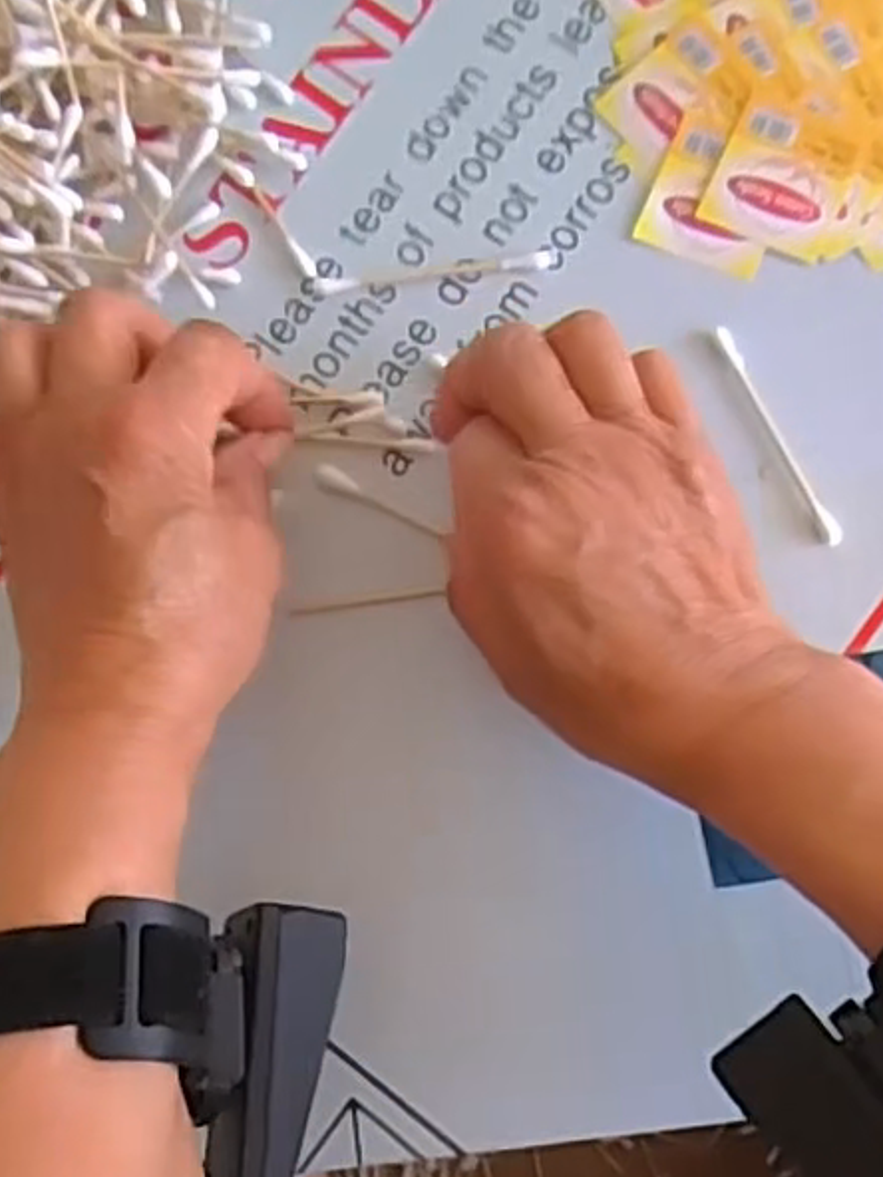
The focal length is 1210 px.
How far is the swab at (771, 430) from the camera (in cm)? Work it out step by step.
Edge pixels: (712, 328), (836, 547)
Physical size: about 7.5 cm
Size in pixels = sqrt((836 - 712)^2 + (547 - 328)^2) = 252 px
Distance from the camera = focal length * physical size / size in pixels = 1210 * 7.5 / 252 = 36.0 cm
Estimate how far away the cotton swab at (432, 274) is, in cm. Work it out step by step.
Edge pixels: (310, 291), (561, 259)
Physical size: about 7.9 cm
Size in pixels = sqrt((561 - 310)^2 + (291 - 259)^2) = 253 px
Distance from the camera = focal length * physical size / size in pixels = 1210 * 7.9 / 253 = 37.8 cm
